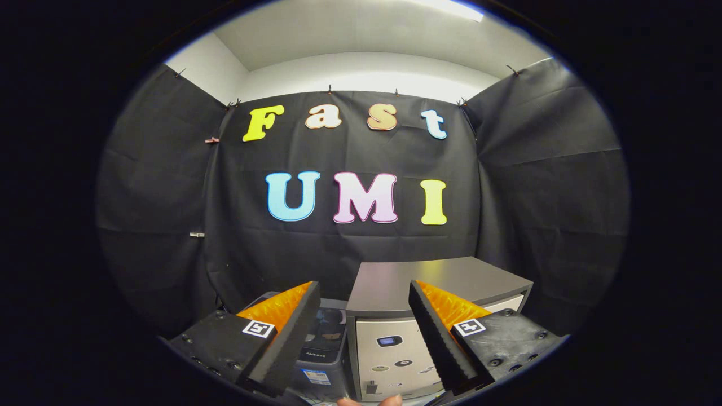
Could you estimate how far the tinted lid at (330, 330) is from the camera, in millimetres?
The tinted lid at (330, 330) sits about 457mm away.
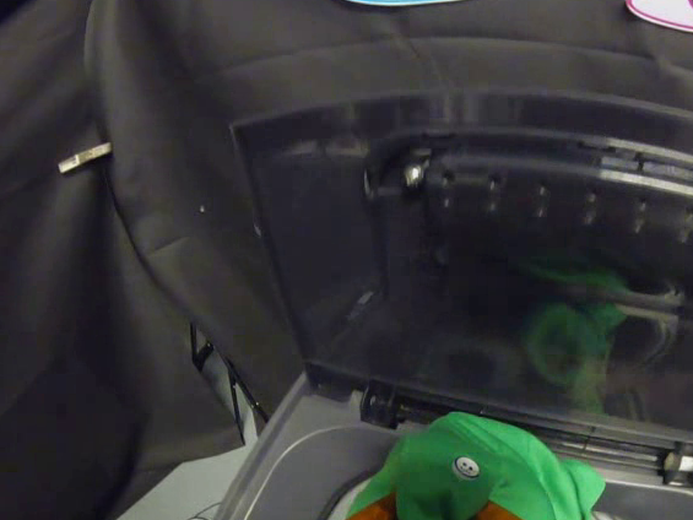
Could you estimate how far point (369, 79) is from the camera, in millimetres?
Point (369, 79) sits about 501mm away.
